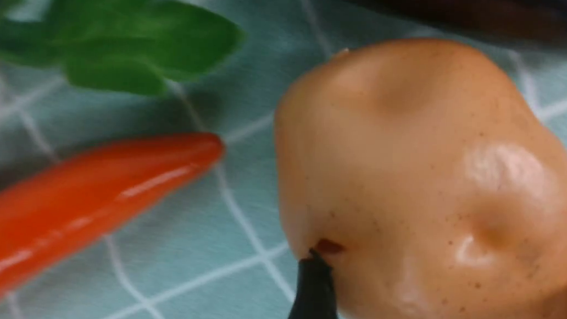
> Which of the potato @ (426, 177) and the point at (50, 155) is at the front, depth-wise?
The potato @ (426, 177) is closest.
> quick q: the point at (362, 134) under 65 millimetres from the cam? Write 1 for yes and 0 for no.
0
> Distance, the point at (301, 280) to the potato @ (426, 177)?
Approximately 32 millimetres.
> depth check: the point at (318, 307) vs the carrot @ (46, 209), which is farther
The carrot @ (46, 209).
